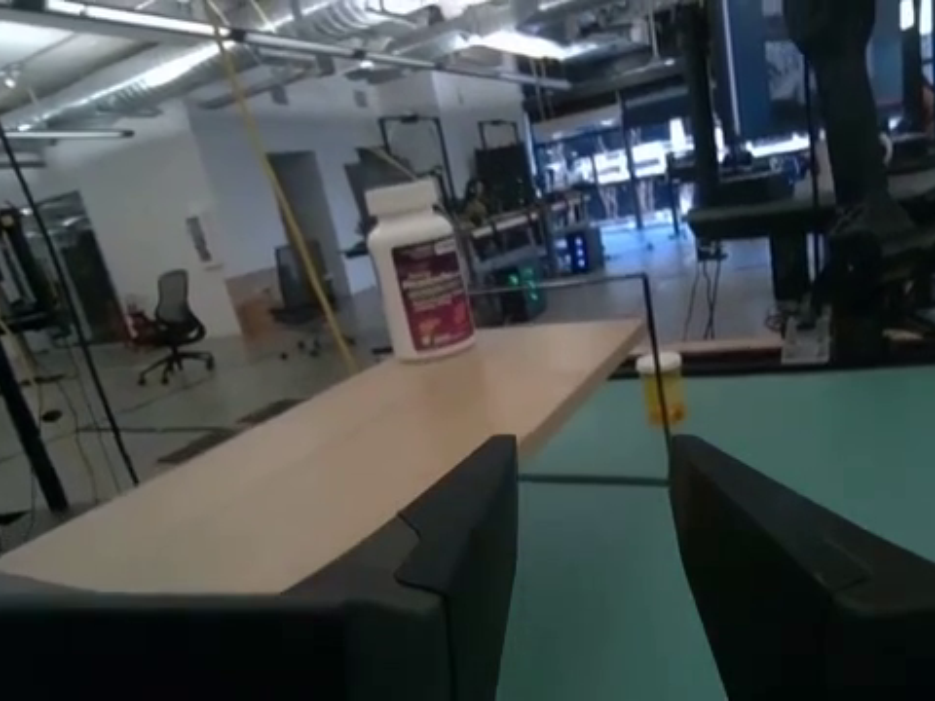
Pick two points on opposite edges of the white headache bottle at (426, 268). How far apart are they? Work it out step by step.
Physical size ≈ 6.2 cm
Endpoints: (378, 280), (459, 260)
Size in pixels = √((459 − 378)² + (280 − 260)²) = 83 px
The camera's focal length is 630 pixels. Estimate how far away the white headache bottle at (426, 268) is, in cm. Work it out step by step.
Depth = focal length × physical size / size in pixels = 630 × 6.2 / 83 = 47.1 cm
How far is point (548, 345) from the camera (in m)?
0.46
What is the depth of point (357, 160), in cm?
484.9
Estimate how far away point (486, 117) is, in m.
4.97
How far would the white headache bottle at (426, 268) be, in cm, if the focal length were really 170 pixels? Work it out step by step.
Depth = focal length × physical size / size in pixels = 170 × 6.2 / 83 = 12.7 cm
